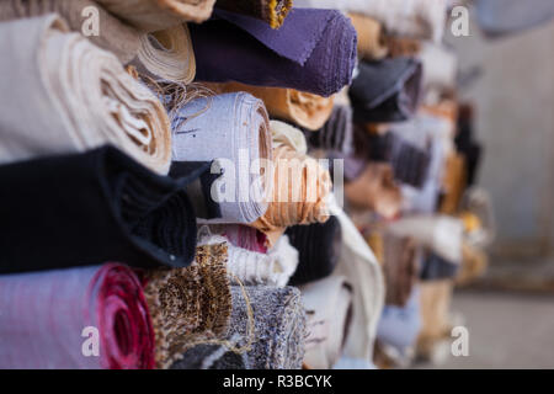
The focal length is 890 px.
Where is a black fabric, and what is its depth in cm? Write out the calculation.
Pixel: (385, 90)
Edge pixels: (353, 108), (421, 69)
Apparent size = √((421 - 353)² + (108 - 69)²) = 78 px
True size ≈ 14.7 cm
Distance = focal length · true size / apparent size = 890 · 14.7 / 78 = 167.7 cm
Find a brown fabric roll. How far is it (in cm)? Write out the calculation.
Pixel: (188, 303)
Edge pixels: (158, 366), (223, 243)
Apparent size = √((223 - 158)² + (366 - 243)²) = 139 px
True size ≈ 18.4 cm
Distance = focal length · true size / apparent size = 890 · 18.4 / 139 = 117.8 cm
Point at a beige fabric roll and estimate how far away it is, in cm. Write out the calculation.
Pixel: (287, 104)
Edge pixels: (209, 84), (330, 115)
Apparent size = √((330 - 209)² + (115 - 84)²) = 125 px
True size ≈ 19.3 cm
Distance = focal length · true size / apparent size = 890 · 19.3 / 125 = 137.4 cm
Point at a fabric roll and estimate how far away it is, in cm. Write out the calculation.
Pixel: (278, 51)
Edge pixels: (195, 48), (355, 53)
Apparent size = √((355 - 195)² + (53 - 48)²) = 160 px
True size ≈ 22.2 cm
Distance = focal length · true size / apparent size = 890 · 22.2 / 160 = 123.5 cm
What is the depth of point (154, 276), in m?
1.099
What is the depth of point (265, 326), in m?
1.206
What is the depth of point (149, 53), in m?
1.160
